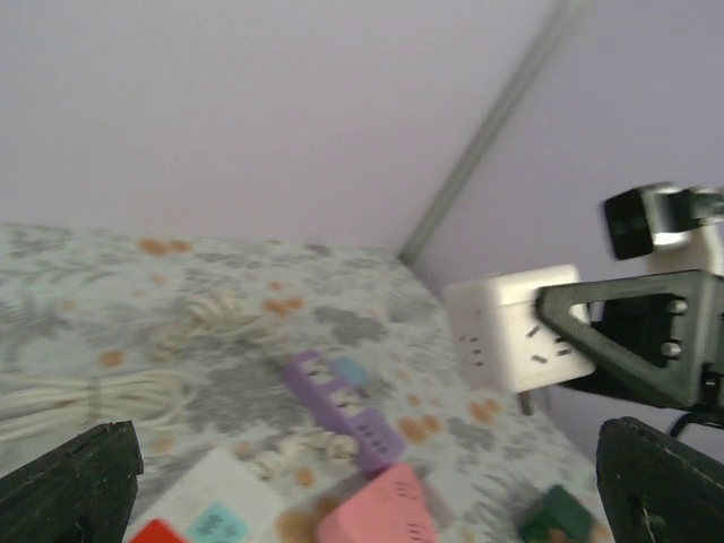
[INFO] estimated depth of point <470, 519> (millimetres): 531
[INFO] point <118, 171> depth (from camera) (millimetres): 580
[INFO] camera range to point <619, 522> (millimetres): 87
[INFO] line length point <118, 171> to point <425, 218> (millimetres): 598
